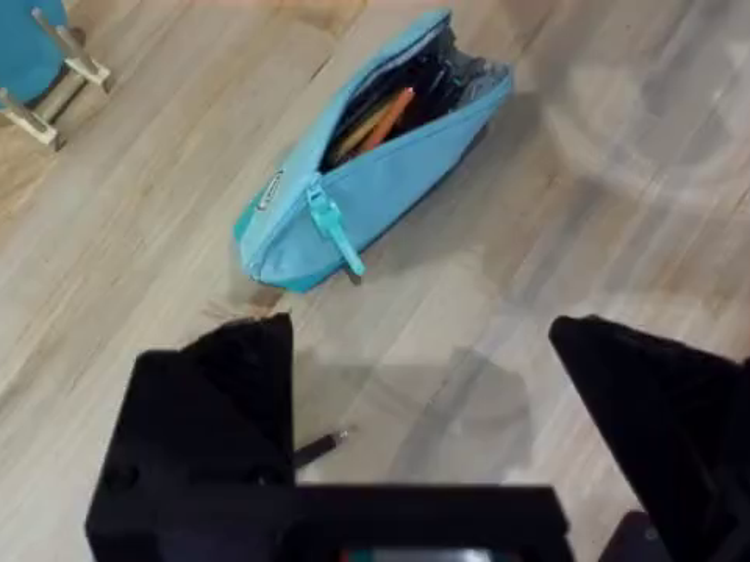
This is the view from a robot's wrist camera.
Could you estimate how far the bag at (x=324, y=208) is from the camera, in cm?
Its depth is about 36.5 cm.

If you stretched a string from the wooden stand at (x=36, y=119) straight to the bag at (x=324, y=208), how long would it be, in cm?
They're about 26.4 cm apart.

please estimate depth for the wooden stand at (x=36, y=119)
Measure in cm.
I'd estimate 46.4 cm.

